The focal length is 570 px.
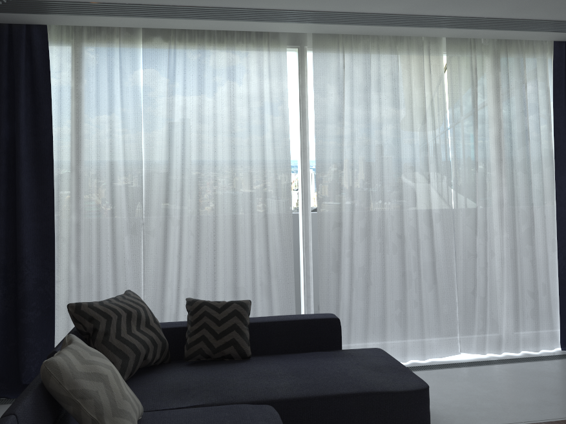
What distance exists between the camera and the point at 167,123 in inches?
164

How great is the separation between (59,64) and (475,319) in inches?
146

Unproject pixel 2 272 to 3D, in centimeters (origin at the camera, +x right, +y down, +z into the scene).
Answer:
(-192, 41, 400)

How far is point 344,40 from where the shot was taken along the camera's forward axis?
4.36 metres

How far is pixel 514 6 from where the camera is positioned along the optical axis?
12.3ft

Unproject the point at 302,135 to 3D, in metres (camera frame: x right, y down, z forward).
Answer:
(0.15, -0.60, 4.47)

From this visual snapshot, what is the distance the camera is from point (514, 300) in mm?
4630

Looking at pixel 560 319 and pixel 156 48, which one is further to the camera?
pixel 560 319

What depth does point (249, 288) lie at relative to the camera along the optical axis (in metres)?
4.35

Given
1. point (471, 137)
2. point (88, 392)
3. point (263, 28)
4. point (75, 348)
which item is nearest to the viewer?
point (88, 392)

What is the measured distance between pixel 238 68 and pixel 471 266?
7.91ft

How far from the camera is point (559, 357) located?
4528 millimetres

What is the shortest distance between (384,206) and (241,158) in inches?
46.0

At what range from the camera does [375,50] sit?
14.6ft

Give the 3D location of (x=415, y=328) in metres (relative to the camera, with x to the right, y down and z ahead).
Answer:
(1.03, 0.90, 4.52)

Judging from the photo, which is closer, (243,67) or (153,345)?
(153,345)

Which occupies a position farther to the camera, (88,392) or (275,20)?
(275,20)

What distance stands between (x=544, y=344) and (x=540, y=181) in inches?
52.2

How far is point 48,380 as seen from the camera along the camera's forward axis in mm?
2174

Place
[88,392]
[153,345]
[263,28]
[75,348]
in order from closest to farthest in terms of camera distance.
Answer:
[88,392]
[75,348]
[153,345]
[263,28]

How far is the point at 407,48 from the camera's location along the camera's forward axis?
4.46 meters

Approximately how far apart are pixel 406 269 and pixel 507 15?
2.03 meters

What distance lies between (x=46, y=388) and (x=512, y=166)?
3795 millimetres
